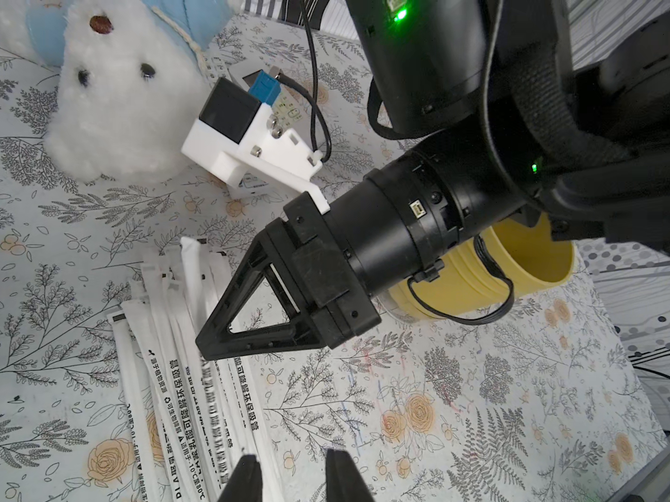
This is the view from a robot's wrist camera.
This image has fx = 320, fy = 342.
remaining TCP advance to the soft toy at (131, 83)? [cm] Just the number.

20.6

Shift the hand to face the soft toy at (131, 83): how much over and up or down? [cm] Just the number. Count left and up as positive.

[+11.5, +10.6]

How far past the fingertips, in the pointing direction, is the yellow cup? [cm] Just the number.

22.2

How far apart sideways are the gripper tips and the yellow cup, and in what direction? [cm] Just the number. Use signs: + is left.

-23.5

